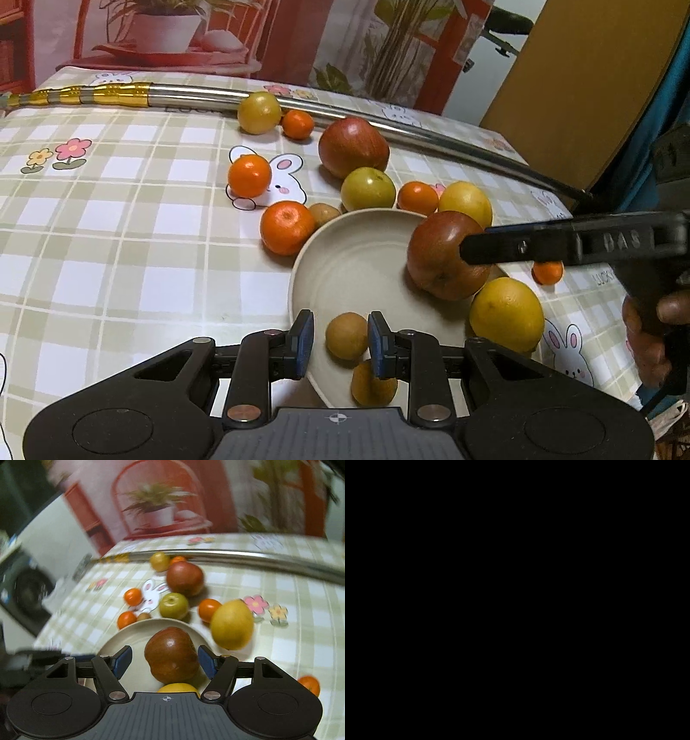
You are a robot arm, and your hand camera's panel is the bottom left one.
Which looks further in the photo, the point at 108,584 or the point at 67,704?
the point at 108,584

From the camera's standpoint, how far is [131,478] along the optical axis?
1.626 ft

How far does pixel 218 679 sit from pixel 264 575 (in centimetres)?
26.5

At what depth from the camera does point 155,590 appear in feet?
1.112

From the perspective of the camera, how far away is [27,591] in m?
1.099

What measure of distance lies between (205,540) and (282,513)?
1.180 ft

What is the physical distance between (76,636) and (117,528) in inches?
25.40

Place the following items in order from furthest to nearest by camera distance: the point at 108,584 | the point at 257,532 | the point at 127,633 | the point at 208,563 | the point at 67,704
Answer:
the point at 257,532, the point at 108,584, the point at 208,563, the point at 127,633, the point at 67,704

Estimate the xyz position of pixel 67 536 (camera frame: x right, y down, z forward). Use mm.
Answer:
(-852, -649, 1111)

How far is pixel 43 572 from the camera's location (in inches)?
47.28

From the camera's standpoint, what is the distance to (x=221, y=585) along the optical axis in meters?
0.280

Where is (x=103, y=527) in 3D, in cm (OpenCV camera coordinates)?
(-34.0, -46.1, 76.2)

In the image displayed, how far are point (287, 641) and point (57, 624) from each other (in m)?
0.557

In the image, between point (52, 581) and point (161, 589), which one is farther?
point (52, 581)

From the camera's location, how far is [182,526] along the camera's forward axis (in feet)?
2.084

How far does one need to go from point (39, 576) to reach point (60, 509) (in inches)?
25.41

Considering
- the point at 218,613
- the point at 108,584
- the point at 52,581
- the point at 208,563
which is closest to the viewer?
the point at 218,613

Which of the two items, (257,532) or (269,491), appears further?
(257,532)

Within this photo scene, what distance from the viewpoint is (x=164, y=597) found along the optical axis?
254mm

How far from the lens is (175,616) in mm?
239

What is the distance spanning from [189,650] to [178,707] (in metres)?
0.095

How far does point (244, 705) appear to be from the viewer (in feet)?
0.150

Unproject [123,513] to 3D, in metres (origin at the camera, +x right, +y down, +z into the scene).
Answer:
(-0.199, -0.471, 0.665)
